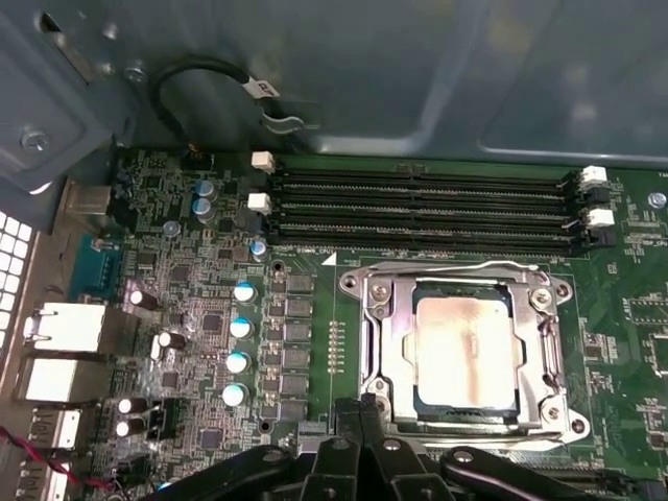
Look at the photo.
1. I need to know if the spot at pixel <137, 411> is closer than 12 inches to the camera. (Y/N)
Y.
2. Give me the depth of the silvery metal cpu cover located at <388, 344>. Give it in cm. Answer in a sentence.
Looking through the camera, the silvery metal cpu cover located at <388, 344> is about 16.9 centimeters away.
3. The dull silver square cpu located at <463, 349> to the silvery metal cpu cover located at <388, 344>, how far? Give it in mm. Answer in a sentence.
From the dull silver square cpu located at <463, 349> to the silvery metal cpu cover located at <388, 344> it is 30 millimeters.
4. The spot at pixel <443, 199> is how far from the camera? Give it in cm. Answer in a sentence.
The spot at pixel <443, 199> is at a depth of 19.1 centimeters.
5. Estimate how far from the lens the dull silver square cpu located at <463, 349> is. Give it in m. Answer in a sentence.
The dull silver square cpu located at <463, 349> lies at roughly 0.167 meters from the camera.
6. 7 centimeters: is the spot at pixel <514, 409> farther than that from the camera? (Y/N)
Y.
